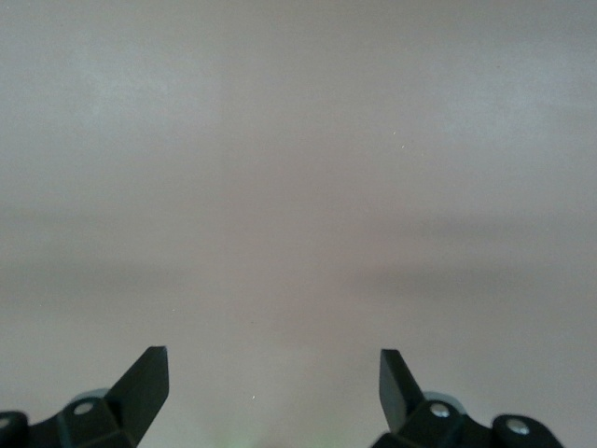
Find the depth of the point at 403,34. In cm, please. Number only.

48.5

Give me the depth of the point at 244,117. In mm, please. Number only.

512

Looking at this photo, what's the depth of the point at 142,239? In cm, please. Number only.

55.3

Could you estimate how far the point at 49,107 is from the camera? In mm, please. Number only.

511

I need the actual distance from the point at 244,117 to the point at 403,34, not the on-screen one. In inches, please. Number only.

9.6

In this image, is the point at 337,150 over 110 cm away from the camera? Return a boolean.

false

